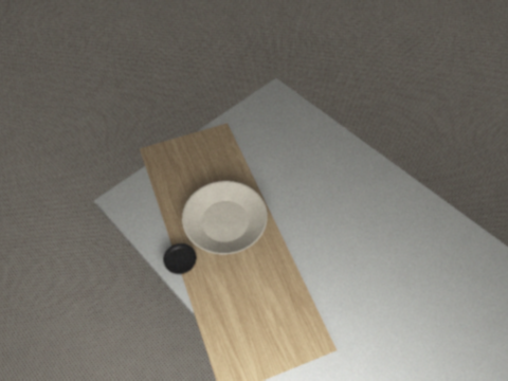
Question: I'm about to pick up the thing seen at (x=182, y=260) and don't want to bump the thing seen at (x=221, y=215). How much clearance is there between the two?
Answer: ~1.0 cm

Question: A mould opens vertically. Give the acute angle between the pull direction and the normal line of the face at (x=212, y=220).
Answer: ~0 degrees

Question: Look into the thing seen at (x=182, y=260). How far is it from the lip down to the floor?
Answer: ~1.0 cm

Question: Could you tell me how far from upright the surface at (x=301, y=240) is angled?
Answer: ~90 degrees

